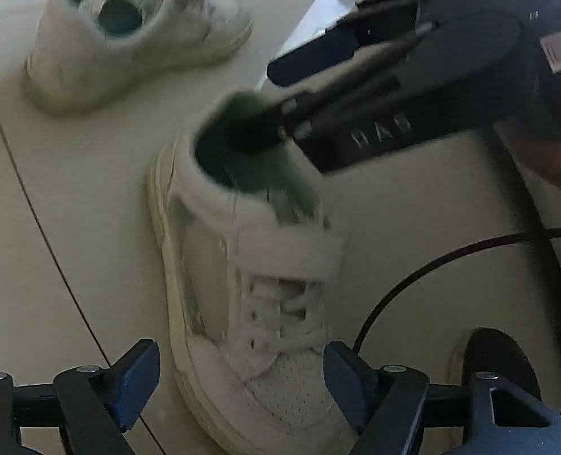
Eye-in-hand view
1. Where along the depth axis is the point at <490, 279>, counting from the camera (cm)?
About 37.2 centimeters.
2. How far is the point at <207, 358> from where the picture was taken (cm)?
About 18.5 centimeters.
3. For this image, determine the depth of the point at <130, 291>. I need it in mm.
About 203 millimeters.
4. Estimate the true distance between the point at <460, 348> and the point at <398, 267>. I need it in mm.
About 87 millimeters.
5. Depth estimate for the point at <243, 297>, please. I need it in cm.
About 18.4 centimeters.
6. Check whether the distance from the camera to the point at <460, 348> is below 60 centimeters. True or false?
True.
